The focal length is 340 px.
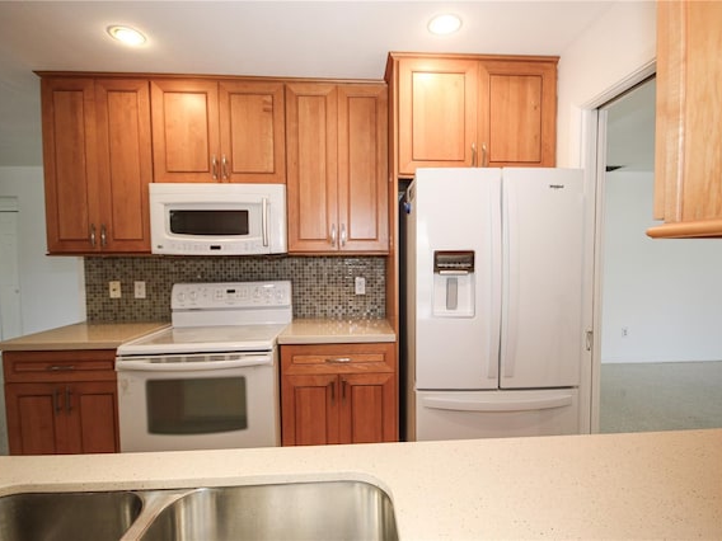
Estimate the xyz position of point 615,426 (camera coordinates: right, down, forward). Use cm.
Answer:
(195, 119, 251)

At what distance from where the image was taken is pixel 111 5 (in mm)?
1547

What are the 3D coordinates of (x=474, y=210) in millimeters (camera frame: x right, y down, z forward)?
(541, -284, 1588)

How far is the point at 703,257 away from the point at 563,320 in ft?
13.2

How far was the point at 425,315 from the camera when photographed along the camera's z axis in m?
1.63

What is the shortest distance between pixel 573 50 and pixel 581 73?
0.16 m

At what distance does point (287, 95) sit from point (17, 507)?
2.12m

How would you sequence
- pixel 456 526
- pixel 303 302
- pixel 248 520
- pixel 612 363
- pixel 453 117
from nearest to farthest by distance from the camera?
pixel 456 526
pixel 248 520
pixel 453 117
pixel 303 302
pixel 612 363

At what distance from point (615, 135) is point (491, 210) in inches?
92.4

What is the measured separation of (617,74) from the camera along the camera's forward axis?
4.74ft

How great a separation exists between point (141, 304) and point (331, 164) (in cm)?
164

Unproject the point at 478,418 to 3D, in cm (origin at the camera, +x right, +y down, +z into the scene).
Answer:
(58, 73, 165)

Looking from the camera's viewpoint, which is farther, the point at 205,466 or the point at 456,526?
the point at 205,466

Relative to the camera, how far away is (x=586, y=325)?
1673 mm

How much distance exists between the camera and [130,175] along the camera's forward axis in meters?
2.14

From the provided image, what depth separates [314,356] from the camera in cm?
190

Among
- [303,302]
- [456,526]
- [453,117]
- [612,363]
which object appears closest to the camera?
[456,526]

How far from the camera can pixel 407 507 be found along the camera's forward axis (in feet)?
1.91

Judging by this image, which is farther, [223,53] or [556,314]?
[223,53]

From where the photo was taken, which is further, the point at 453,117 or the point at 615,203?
the point at 615,203

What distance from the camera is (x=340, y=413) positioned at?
1.89 meters

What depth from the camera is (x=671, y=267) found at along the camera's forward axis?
158 inches

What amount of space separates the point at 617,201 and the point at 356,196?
3.68 metres
